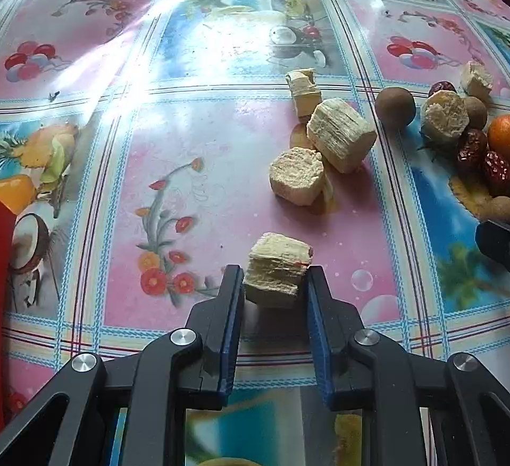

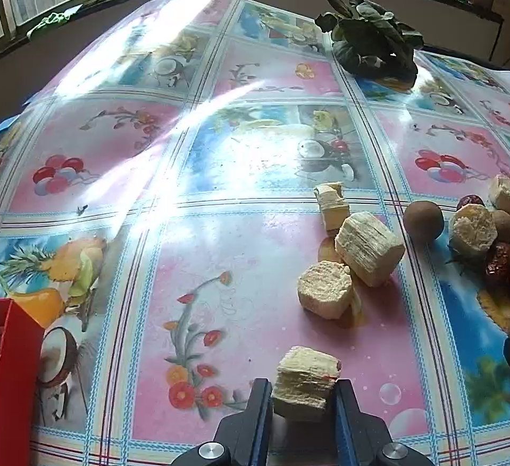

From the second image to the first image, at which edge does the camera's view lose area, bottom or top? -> top
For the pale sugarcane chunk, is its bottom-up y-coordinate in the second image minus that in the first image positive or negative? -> negative
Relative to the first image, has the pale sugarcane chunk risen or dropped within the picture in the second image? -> dropped
